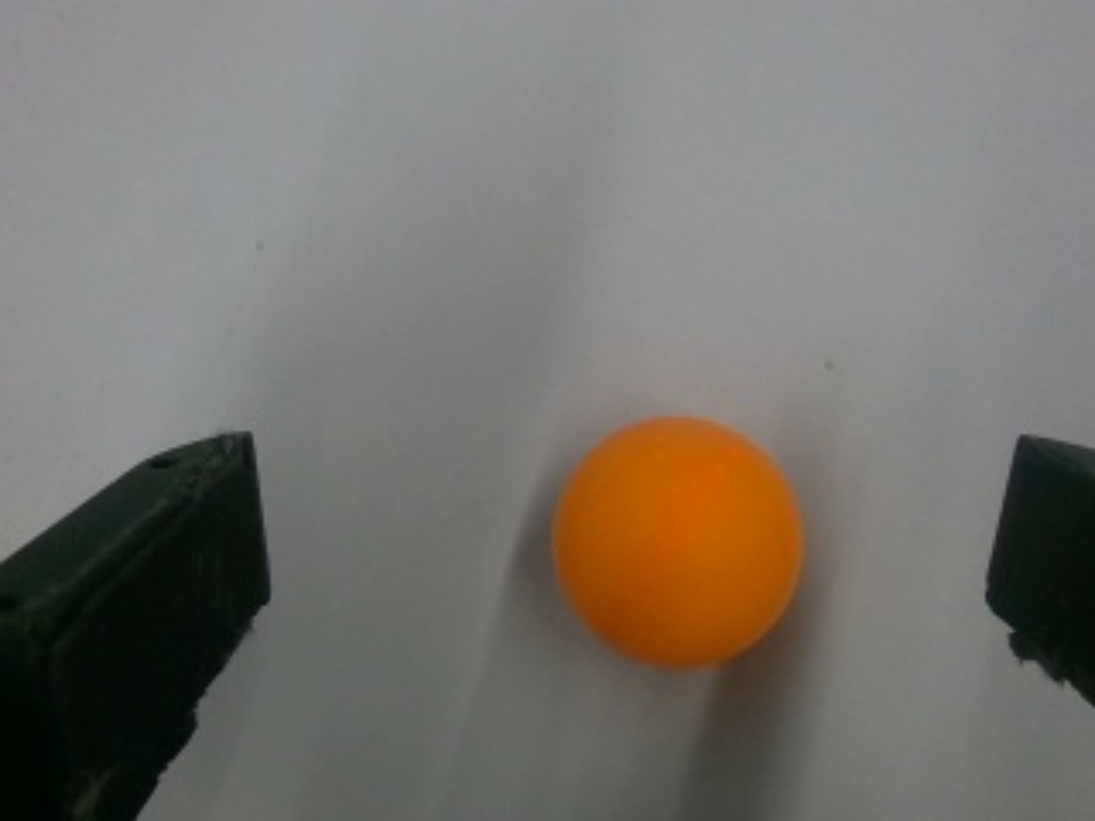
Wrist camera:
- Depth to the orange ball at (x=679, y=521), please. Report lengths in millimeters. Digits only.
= 110
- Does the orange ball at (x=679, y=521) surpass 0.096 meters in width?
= no
